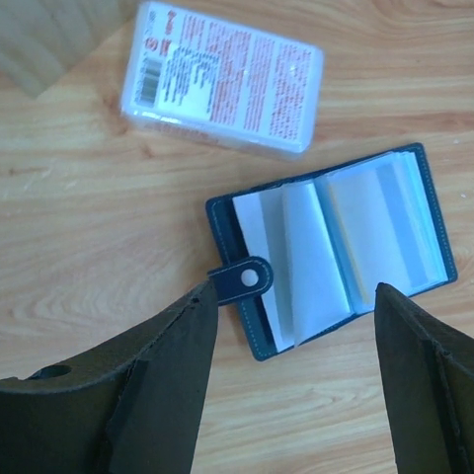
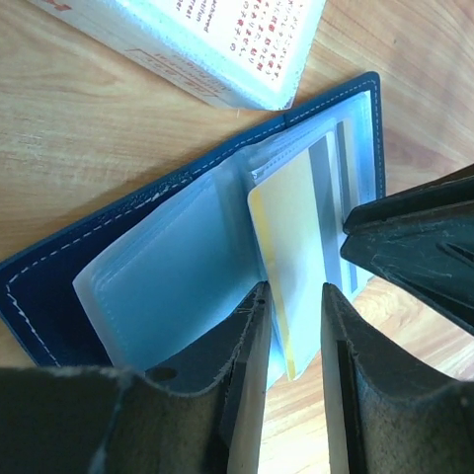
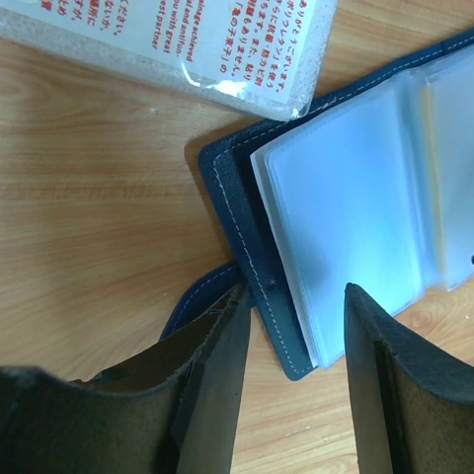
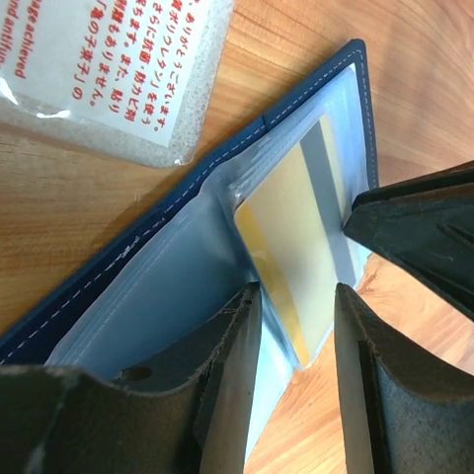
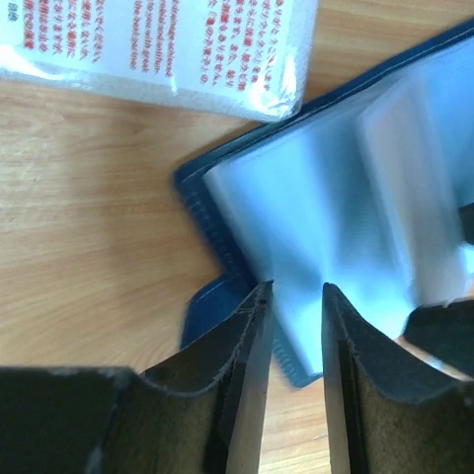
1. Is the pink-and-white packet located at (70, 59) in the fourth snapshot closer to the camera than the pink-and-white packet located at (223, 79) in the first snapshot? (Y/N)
Y
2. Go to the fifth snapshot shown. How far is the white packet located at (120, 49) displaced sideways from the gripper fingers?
3.6 centimetres to the left
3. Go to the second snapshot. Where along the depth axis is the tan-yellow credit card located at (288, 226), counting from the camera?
15.0 centimetres
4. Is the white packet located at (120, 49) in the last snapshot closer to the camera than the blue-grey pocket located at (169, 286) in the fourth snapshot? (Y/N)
Y
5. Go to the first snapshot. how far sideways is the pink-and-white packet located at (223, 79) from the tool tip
4.3 centimetres to the left
